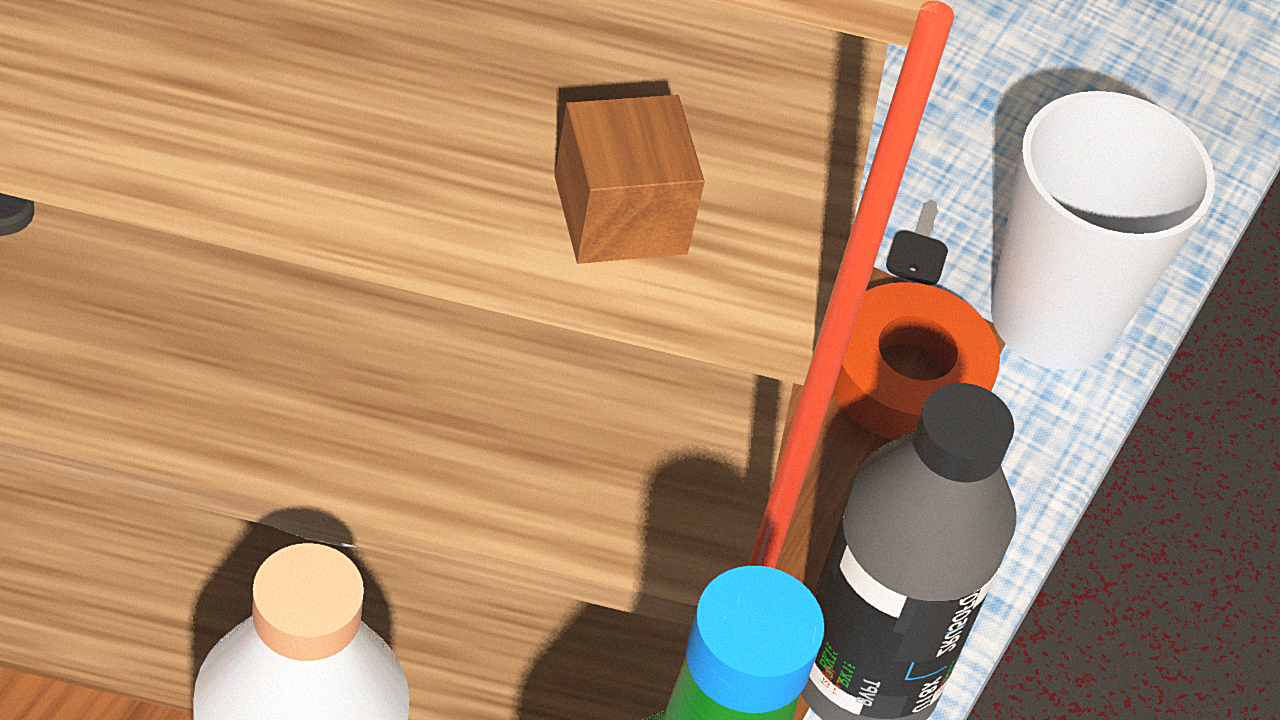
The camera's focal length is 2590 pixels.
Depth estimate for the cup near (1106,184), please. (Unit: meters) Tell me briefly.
1.041 meters or so.
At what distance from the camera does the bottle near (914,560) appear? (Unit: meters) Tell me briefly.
The bottle near (914,560) sits about 0.846 meters away.
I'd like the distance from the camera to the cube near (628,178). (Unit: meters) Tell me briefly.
The depth is 0.674 meters.
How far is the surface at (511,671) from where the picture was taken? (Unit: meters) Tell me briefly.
I'd estimate 0.918 meters.
